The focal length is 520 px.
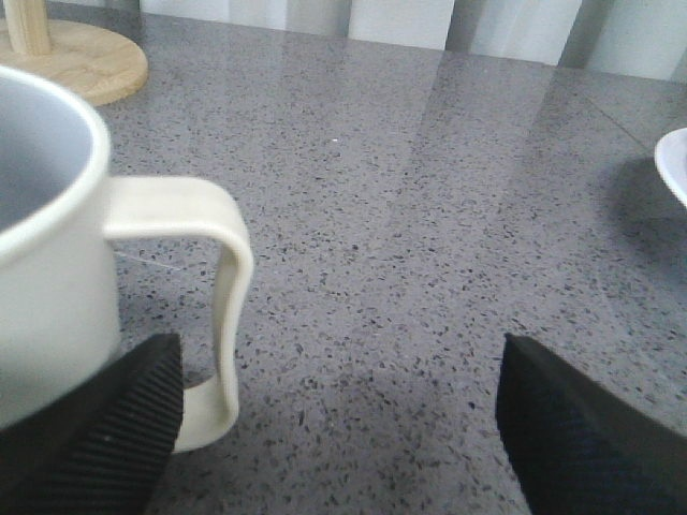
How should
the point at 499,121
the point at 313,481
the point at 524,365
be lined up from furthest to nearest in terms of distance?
1. the point at 499,121
2. the point at 313,481
3. the point at 524,365

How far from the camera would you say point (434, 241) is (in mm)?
249

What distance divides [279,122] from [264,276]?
145mm

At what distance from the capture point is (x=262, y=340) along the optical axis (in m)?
0.185

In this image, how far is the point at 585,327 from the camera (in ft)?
0.712

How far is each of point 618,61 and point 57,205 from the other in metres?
0.592

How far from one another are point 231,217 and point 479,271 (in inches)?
6.25

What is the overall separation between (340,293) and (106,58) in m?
0.240

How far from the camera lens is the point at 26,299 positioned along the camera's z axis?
70 millimetres

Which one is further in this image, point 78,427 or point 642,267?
point 642,267

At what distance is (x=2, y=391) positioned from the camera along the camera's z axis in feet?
0.245

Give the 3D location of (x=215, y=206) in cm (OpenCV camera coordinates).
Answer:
(-2.5, -0.8, 10.0)

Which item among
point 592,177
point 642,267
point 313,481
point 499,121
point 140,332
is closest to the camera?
point 313,481

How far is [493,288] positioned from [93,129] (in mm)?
177

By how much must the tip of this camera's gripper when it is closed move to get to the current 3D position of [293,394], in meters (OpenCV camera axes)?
(-0.018, 0.016, 0.052)

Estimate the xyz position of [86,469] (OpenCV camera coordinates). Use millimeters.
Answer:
(-34, 29, 68)

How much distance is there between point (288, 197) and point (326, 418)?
4.99 inches

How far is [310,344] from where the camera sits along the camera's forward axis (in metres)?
0.187

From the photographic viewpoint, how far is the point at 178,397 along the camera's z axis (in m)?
0.102

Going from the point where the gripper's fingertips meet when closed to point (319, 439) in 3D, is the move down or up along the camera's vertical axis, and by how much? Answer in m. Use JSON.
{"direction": "down", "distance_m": 0.026}

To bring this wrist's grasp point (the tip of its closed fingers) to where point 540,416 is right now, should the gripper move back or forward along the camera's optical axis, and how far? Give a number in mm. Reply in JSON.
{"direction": "back", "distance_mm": 28}

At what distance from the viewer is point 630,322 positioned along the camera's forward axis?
0.735 ft

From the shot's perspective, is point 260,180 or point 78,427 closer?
point 78,427

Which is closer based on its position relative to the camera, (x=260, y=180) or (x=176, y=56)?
(x=260, y=180)

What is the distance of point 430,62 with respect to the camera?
18.27 inches

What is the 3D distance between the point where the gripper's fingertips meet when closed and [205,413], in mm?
33

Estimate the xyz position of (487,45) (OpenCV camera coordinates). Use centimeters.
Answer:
(13.6, -19.4, 51.2)
